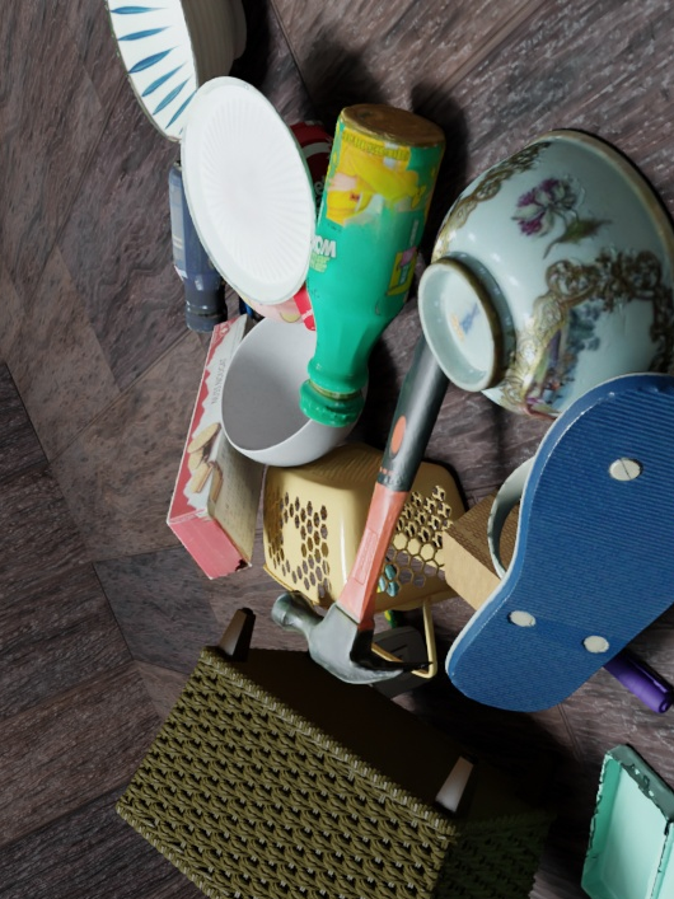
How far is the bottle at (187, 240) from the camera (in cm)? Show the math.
Edges: (173, 164), (209, 332)
Actual size: about 15.9 cm
Apparent size = sqrt((209 - 173)^2 + (332 - 164)^2) = 172 px
Focal length: about 1170 px
Distance from the camera = focal length * actual size / apparent size = 1170 * 15.9 / 172 = 108.2 cm
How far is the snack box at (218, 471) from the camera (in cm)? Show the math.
Edges: (244, 314), (205, 576)
Actual size: about 23.1 cm
Apparent size = sqrt((244 - 205)^2 + (576 - 314)^2) = 265 px
Distance from the camera = focal length * actual size / apparent size = 1170 * 23.1 / 265 = 102.0 cm
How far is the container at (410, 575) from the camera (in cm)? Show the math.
Edges: (269, 468), (433, 675)
Actual size: about 21.5 cm
Apparent size = sqrt((433 - 269)^2 + (675 - 468)^2) = 264 px
Distance from the camera = focal length * actual size / apparent size = 1170 * 21.5 / 264 = 95.3 cm
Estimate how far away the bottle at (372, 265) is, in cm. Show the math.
Edges: (394, 106), (325, 425)
Actual size: about 21.3 cm
Apparent size = sqrt((394 - 325)^2 + (425 - 106)^2) = 326 px
Distance from the camera = focal length * actual size / apparent size = 1170 * 21.3 / 326 = 76.4 cm
